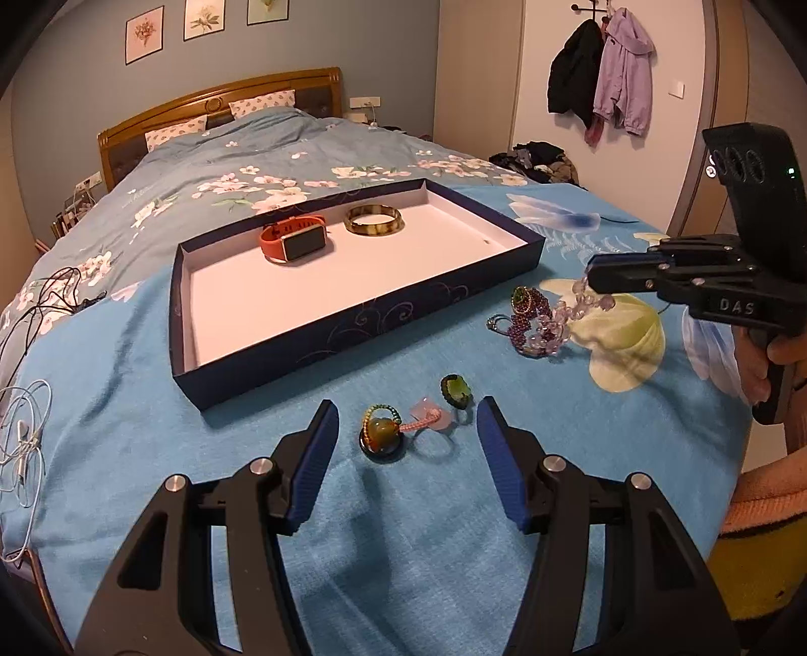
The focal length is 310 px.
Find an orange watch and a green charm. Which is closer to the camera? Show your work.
Orange watch: at (295, 237), depth: about 24.9 cm
Green charm: at (455, 390), depth: about 16.4 cm
Compare the depths: 16.4 < 24.9
Answer: green charm
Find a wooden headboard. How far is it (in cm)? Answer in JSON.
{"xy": [318, 90], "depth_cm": 162.3}
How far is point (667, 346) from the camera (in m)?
0.198
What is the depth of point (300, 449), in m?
0.086
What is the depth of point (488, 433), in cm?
10.4
